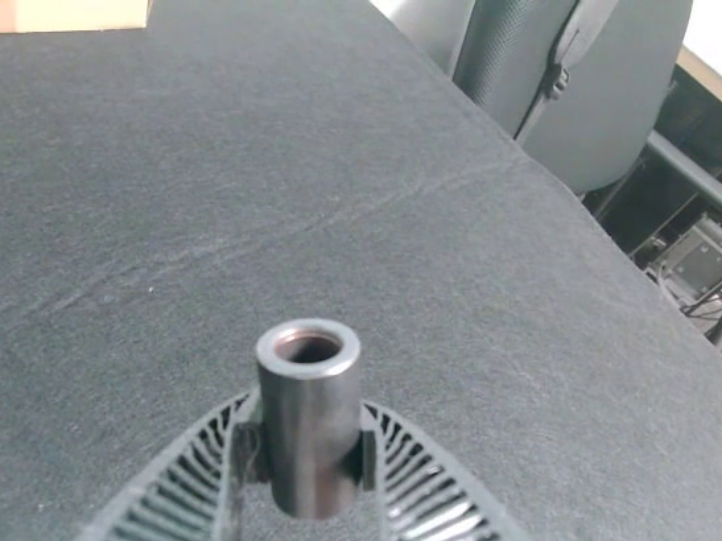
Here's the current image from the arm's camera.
- the dark grey metal sleeve located at <309, 395> overall length: 4 centimeters
- camera depth of the dark grey metal sleeve located at <309, 395>: 11 centimeters
- the dark grey metal sleeve located at <309, 395> grasp width: 2 centimeters
